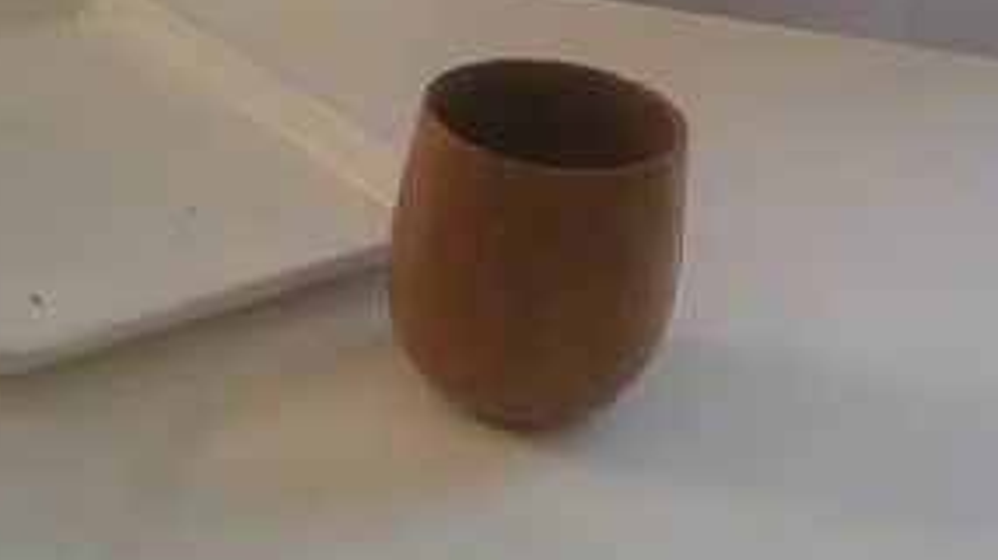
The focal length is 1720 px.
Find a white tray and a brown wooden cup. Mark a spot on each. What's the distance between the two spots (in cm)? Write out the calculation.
White tray: pixel (33, 159), depth ~ 53.8 cm
Brown wooden cup: pixel (537, 218), depth ~ 39.8 cm
Difference across the image ~ 15.4 cm
Depth difference = 53.8 - 39.8 = 14.0 cm
Straight-line distance = sqrt(difference across the image**2 + depth difference**2) = sqrt(15.4**2 + 14.0**2) = 20.8 cm
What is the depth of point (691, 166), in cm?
59.0
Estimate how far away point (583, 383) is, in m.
0.427
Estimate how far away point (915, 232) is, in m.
0.565
